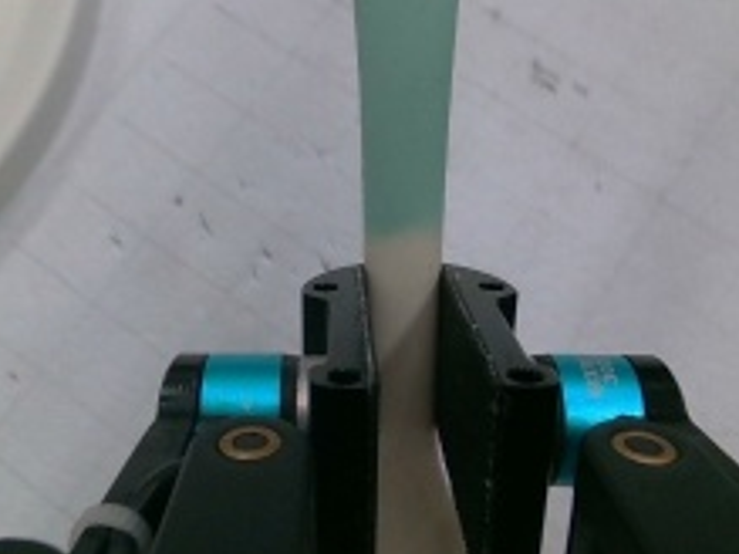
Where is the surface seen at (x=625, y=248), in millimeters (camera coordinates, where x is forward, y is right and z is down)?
(175, 60, -7)

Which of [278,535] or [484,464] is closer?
[278,535]

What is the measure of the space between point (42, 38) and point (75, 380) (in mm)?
82

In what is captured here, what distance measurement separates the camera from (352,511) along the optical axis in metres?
0.079

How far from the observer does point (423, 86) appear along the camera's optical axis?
0.284 feet

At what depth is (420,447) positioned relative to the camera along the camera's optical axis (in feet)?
0.324

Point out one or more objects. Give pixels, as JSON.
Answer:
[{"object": "utensil", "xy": [403, 251]}]

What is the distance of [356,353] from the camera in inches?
3.22

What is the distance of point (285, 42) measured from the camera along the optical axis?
186mm

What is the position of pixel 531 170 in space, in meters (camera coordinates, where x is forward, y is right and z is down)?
(0.180, 0.039, -0.026)

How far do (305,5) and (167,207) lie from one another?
64mm

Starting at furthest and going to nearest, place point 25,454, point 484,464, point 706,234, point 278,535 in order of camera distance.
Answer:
1. point 706,234
2. point 25,454
3. point 484,464
4. point 278,535

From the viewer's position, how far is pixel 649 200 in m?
0.179

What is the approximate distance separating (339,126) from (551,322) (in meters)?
0.069

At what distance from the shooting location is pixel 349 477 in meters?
0.078

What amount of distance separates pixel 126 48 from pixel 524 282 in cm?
11.5

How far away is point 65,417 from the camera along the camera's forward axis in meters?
0.159

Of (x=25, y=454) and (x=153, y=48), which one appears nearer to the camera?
(x=25, y=454)
